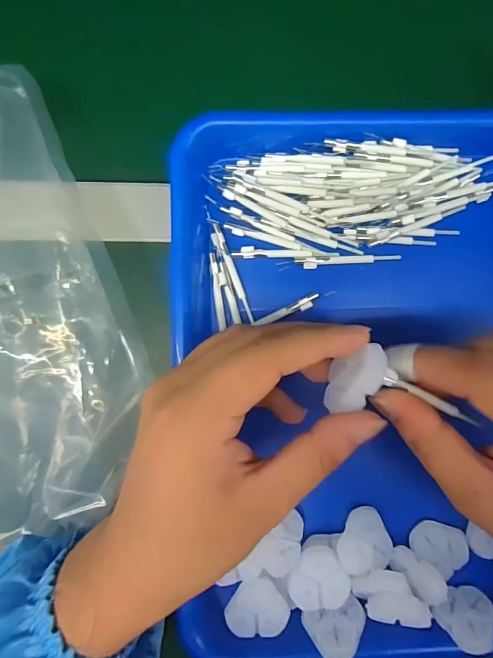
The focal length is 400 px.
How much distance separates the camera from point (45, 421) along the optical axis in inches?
11.23

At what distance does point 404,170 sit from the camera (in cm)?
24.3

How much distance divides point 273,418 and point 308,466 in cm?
5.9

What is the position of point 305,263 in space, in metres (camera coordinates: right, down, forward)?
(0.040, -0.044, 0.260)

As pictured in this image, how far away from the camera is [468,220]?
0.254 meters

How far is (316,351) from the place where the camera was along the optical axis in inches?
6.81

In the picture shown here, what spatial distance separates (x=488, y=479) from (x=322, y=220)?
16.9 centimetres

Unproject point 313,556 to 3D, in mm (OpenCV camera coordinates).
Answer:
(42, 138, 253)

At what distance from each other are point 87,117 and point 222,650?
3.175 ft

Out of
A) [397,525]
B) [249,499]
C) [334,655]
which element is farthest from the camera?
[397,525]

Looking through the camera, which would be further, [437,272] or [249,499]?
[437,272]

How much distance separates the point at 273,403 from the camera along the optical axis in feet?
0.748

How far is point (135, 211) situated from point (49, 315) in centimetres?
8.8

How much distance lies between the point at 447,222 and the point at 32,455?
1.035 feet

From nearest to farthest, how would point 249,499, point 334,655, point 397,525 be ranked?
point 249,499 → point 334,655 → point 397,525

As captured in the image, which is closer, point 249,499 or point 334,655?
point 249,499

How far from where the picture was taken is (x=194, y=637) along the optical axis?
0.250 m

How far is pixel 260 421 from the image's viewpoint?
0.226 m

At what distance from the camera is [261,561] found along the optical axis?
9.88 inches

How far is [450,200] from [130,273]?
209mm

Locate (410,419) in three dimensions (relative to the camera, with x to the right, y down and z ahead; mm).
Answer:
(74, 40, 176)

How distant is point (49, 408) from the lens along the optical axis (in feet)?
0.932

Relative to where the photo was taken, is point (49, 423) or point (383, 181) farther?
point (49, 423)
